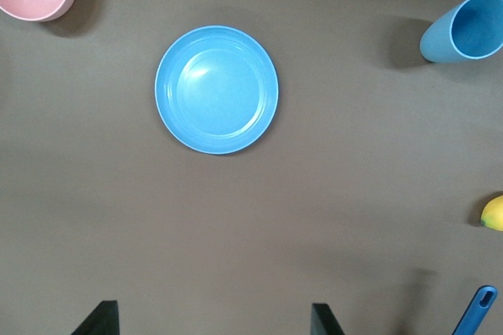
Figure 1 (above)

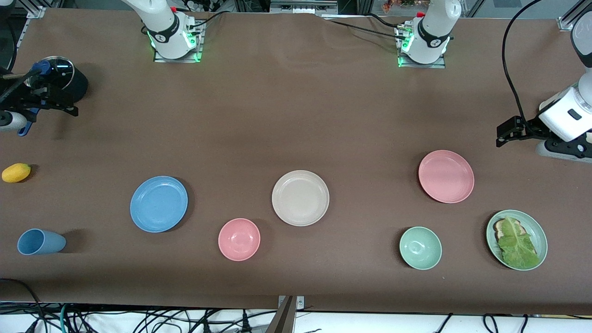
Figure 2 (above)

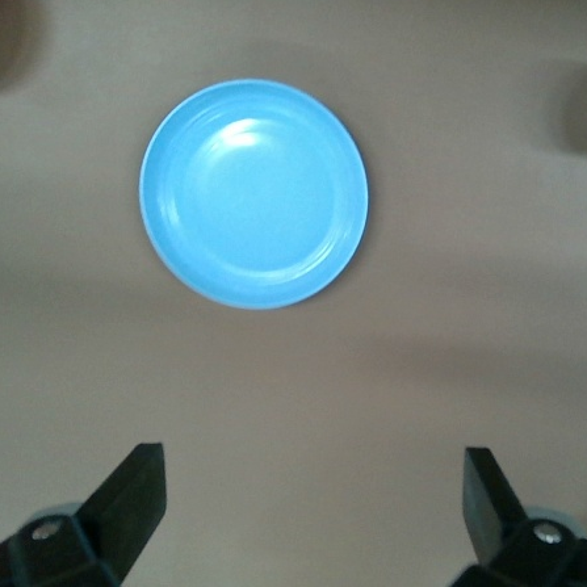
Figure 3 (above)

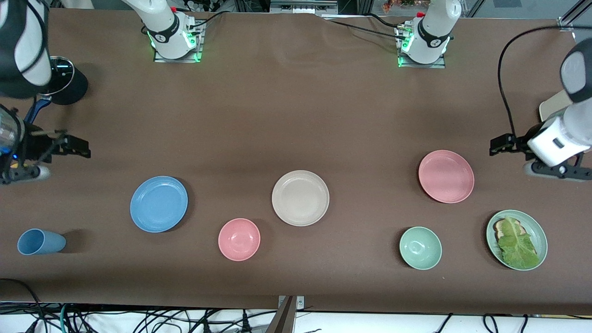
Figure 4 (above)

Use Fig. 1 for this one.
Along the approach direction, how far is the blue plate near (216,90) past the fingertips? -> 40.2 centimeters
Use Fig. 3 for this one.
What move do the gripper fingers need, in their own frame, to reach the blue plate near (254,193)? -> Left 7.6 centimeters, up 9.7 centimeters and forward 31.4 centimeters
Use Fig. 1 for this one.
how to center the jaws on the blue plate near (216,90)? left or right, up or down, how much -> Left 2.3 centimeters and up 18.3 centimeters
